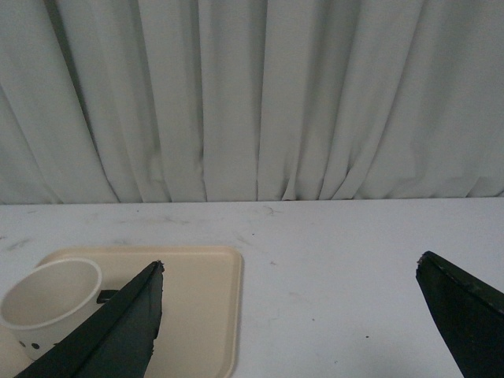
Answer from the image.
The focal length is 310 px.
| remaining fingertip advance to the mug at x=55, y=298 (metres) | 0.184 |
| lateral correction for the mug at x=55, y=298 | left |
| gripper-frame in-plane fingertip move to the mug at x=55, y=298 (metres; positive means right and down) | (-0.246, 0.229) |
